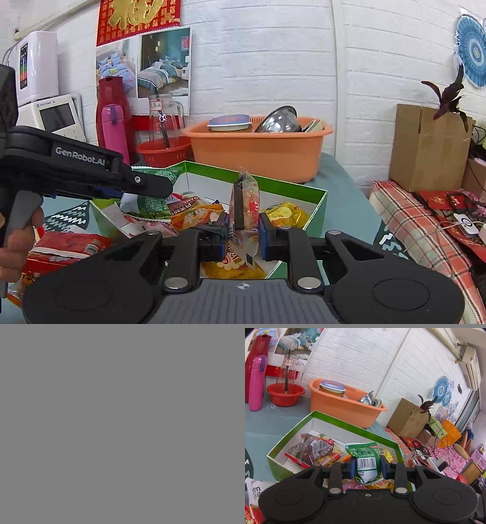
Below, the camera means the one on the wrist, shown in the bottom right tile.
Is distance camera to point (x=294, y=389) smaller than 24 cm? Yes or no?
no
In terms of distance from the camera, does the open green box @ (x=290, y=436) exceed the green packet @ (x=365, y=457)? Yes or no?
yes
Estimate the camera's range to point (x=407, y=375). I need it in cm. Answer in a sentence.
The distance between the lens and point (x=407, y=375) is 67.2 cm.
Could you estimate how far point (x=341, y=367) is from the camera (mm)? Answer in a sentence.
The z-distance from the camera to point (x=341, y=367) is 494 mm.
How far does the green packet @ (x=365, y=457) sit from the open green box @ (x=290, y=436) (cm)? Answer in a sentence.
The segment joining the open green box @ (x=290, y=436) and the green packet @ (x=365, y=457) has a length of 16.8 cm.
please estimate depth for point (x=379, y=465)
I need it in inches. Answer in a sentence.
The distance from the camera to point (x=379, y=465) is 5.1 in.
